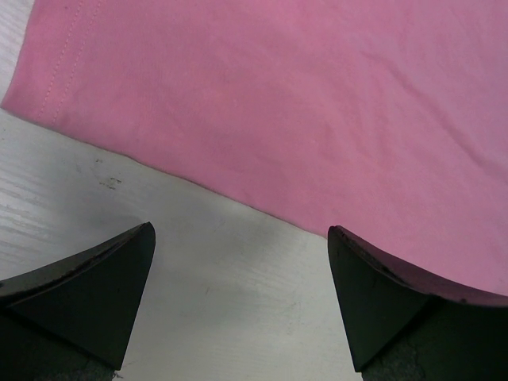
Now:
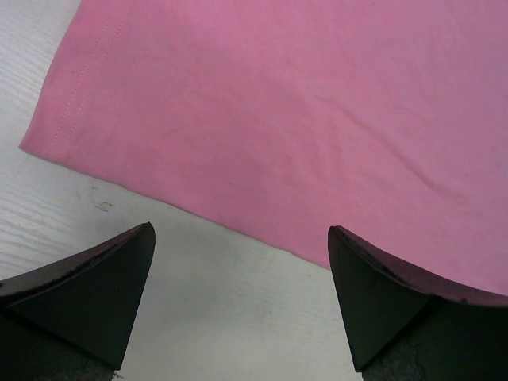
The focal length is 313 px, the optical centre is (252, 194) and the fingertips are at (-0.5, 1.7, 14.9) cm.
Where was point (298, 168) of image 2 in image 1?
[337, 140]
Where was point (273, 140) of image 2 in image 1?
[311, 105]
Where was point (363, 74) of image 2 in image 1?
[418, 26]
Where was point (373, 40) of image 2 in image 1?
out of view
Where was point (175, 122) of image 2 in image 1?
[196, 80]
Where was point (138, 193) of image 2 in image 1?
[151, 167]
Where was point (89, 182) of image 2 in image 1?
[91, 153]
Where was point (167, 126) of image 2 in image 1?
[187, 84]
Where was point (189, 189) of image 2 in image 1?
[212, 163]
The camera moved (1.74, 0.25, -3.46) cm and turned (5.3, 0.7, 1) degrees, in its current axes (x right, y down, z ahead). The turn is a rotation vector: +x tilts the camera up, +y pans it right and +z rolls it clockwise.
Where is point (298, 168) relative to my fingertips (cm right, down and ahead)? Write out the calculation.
Match in image 1: (337, 140)
Lens distortion: small
Without the rotation = (337, 140) rotated by (-5.3, -0.7, -1) degrees = (331, 168)
Parallax in x = 331 - 298 = 33 px
Pixels from centre = 331 - 252 = 79 px
Depth = (focal length * move right - pixels from centre * move ahead) / parallax = (313 * 1.74 - 79 * (-3.46)) / 33 = (544.62 - (-273.34)) / 33 = 817.96 / 33 = 24.8 cm
Right of the camera = (x - centre x) * depth / focal length = (298 - 252) * 24.8 / 313 = 3.6 cm
Down from the camera = (y - centre y) * depth / focal length = (168 - 194) * 24.8 / 313 = -2.1 cm
From the fingertips = (right, down, depth) - fingertips = (3.6, -2.1, 24.8) - (-0.5, 1.7, 14.9) = (4.1, -3.8, 9.9) cm
Between the fingers? no
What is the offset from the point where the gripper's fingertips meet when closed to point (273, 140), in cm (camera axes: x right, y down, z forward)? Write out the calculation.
Match in image 1: (311, 105)
Lens distortion: small
Without the rotation = (311, 105) rotated by (-5.3, -0.7, -1) degrees = (305, 135)
Parallax in x = 305 - 273 = 32 px
Pixels from centre = 305 - 252 = 53 px
Depth = (focal length * move right - pixels from centre * move ahead) / parallax = (313 * 1.74 - 53 * (-3.46)) / 32 = (544.62 - (-183.38)) / 32 = 728 / 32 = 22.8 cm
Right of the camera = (x - centre x) * depth / focal length = (273 - 252) * 22.8 / 313 = 1.5 cm
Down from the camera = (y - centre y) * depth / focal length = (140 - 194) * 22.8 / 313 = -3.9 cm
From the fingertips = (right, down, depth) - fingertips = (1.5, -3.9, 22.8) - (-0.5, 1.7, 14.9) = (2.0, -5.6, 7.9) cm
Between the fingers? no
